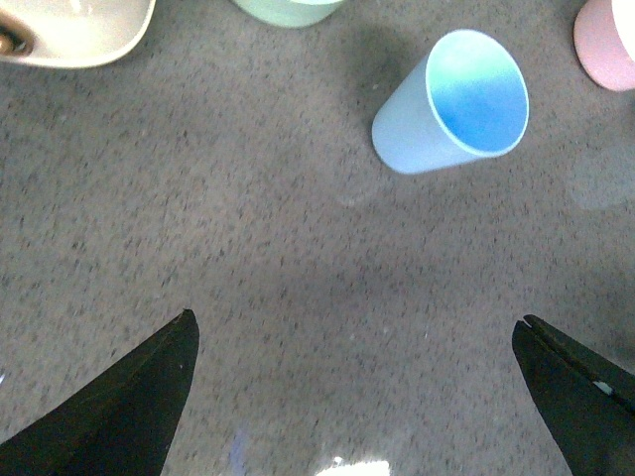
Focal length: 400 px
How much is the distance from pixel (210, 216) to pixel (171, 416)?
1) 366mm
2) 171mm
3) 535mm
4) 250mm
2

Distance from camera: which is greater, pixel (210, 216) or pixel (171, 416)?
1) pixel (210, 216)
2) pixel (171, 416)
1

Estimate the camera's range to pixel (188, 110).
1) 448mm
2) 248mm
2

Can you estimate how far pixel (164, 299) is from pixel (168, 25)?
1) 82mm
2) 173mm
2

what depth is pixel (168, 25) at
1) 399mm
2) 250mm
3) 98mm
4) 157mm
2

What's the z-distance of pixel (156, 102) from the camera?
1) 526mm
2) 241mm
2

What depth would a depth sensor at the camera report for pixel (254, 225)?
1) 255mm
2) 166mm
1

